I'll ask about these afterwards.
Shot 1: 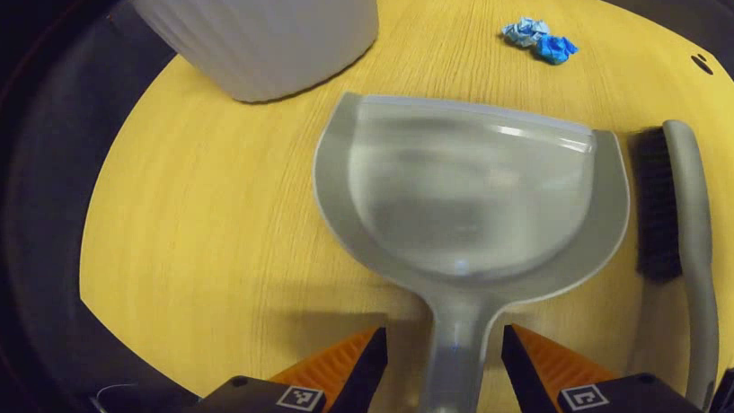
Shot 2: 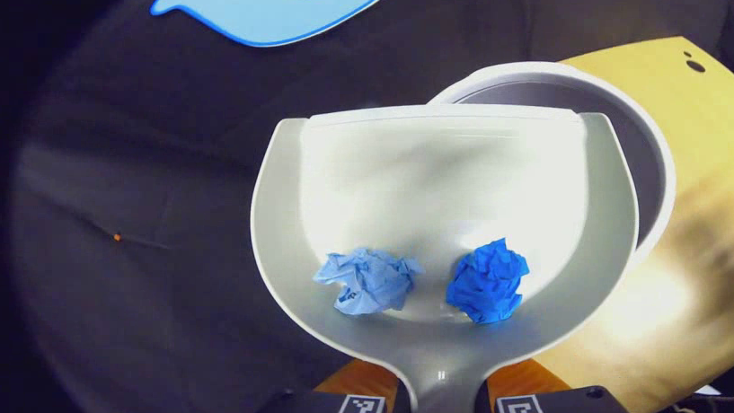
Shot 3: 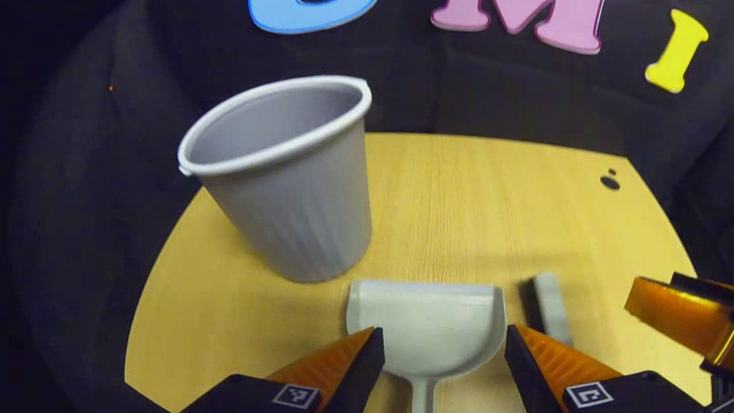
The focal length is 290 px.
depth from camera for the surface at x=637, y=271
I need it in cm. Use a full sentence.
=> From the viewpoint of this photo, the surface at x=637, y=271 is 24.7cm away.
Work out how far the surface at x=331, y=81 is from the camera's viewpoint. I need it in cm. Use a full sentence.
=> The distance between the lens and the surface at x=331, y=81 is 25.8cm.
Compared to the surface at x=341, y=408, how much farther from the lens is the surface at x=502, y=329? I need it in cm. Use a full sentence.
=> Taking the surface at x=341, y=408 as the reference, the surface at x=502, y=329 is farther away by 13.5cm.
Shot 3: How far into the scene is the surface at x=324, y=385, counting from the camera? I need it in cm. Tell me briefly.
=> The depth at the surface at x=324, y=385 is 8.6cm.
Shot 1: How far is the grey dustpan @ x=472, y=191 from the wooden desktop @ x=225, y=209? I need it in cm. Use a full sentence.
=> The grey dustpan @ x=472, y=191 and the wooden desktop @ x=225, y=209 sit about 19.6cm from each other.
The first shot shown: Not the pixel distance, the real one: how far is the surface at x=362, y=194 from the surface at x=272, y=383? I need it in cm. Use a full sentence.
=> A straight line from the surface at x=362, y=194 to the surface at x=272, y=383 would be 13.9cm long.
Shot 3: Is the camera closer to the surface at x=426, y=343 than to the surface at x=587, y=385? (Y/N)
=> N
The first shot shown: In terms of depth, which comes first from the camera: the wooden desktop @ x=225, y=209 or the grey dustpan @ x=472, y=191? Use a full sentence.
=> Between the wooden desktop @ x=225, y=209 and the grey dustpan @ x=472, y=191, the one more in the foreground is the grey dustpan.
